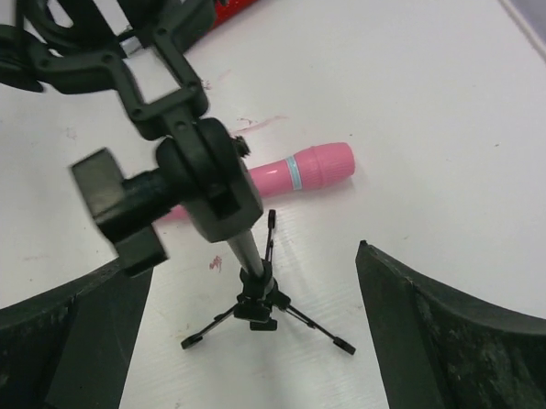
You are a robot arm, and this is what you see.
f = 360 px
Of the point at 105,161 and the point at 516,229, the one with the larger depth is the point at 516,229.
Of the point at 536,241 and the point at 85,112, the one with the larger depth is the point at 85,112.
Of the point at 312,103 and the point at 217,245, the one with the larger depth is the point at 312,103.
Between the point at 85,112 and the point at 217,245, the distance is 25.0 cm.
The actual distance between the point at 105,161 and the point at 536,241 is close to 44.1 cm.
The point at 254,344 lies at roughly 35.4 cm from the camera.
